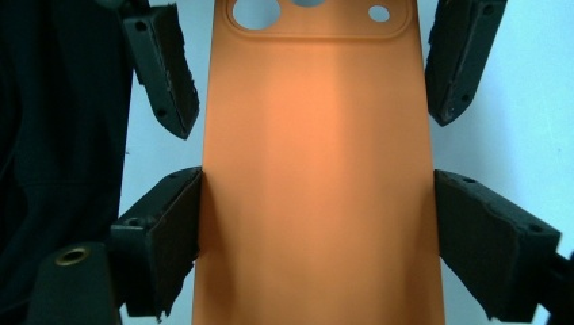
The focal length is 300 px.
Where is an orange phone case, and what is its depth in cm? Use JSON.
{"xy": [320, 241], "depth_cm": 7.7}
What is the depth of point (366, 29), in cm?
9.0
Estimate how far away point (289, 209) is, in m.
0.08
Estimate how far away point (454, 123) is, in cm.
18.0
